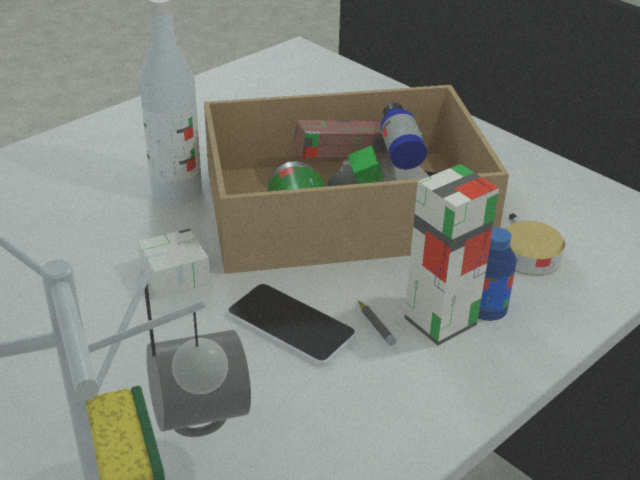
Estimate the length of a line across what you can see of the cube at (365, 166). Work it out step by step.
Physical size: about 3.8 cm
Edge pixels: (353, 171), (378, 161)
Size in the image = sqrt((378 - 353)^2 + (171 - 161)^2) = 27 px
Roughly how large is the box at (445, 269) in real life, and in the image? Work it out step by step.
Physical size: about 22.2 cm
Edge pixels: (434, 342), (461, 164)
Size in the image = sqrt((461 - 434)^2 + (342 - 164)^2) = 180 px
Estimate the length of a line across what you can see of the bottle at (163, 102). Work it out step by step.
Physical size: about 7.2 cm
Edge pixels: (142, 104), (195, 100)
Size in the image = sqrt((195 - 142)^2 + (104 - 100)^2) = 53 px
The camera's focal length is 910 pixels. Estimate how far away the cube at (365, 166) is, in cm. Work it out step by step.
Distance = focal length * physical size / size in the image = 910 * 3.8 / 27 = 128.1 cm
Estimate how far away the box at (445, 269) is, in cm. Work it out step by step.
Distance = focal length * physical size / size in the image = 910 * 22.2 / 180 = 112.2 cm
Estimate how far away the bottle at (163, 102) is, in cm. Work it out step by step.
Distance = focal length * physical size / size in the image = 910 * 7.2 / 53 = 123.6 cm
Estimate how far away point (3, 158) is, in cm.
143.8
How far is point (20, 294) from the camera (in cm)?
117.3
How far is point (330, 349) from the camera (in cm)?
109.0
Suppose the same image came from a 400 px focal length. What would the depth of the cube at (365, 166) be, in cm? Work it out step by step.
Distance = focal length * physical size / size in the image = 400 * 3.8 / 27 = 56.3 cm
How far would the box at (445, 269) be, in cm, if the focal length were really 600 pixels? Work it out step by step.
Distance = focal length * physical size / size in the image = 600 * 22.2 / 180 = 74.0 cm
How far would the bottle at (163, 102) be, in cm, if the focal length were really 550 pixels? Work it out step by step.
Distance = focal length * physical size / size in the image = 550 * 7.2 / 53 = 74.7 cm
